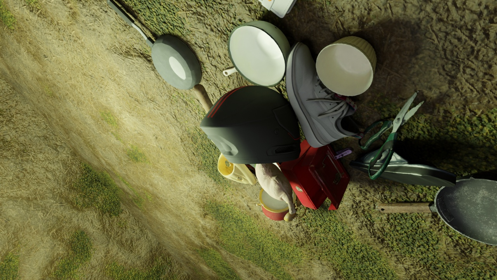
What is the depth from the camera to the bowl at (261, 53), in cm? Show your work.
Opposite edges: (265, 21), (251, 83)
Physical span across the line of sight: about 14.2 cm
Span in the image = sqrt((265 - 251)^2 + (83 - 21)^2) = 64 px
Focal length: about 360 px
Depth = focal length * physical span / span in the image = 360 * 14.2 / 64 = 79.9 cm
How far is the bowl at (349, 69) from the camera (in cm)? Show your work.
Opposite edges: (315, 65), (376, 65)
Physical span across the line of sight: about 11.9 cm
Span in the image = 376 - 315 = 61 px
Depth = focal length * physical span / span in the image = 360 * 11.9 / 61 = 70.2 cm
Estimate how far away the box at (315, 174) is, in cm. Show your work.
Opposite edges: (300, 144), (339, 205)
Physical span across the line of sight: about 19.0 cm
Span in the image = sqrt((339 - 300)^2 + (205 - 144)^2) = 72 px
Depth = focal length * physical span / span in the image = 360 * 19.0 / 72 = 95.0 cm
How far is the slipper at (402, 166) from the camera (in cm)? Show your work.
Opposite edges: (357, 158), (455, 184)
Physical span across the line of sight: about 22.2 cm
Span in the image = sqrt((455 - 357)^2 + (184 - 158)^2) = 101 px
Depth = focal length * physical span / span in the image = 360 * 22.2 / 101 = 79.1 cm
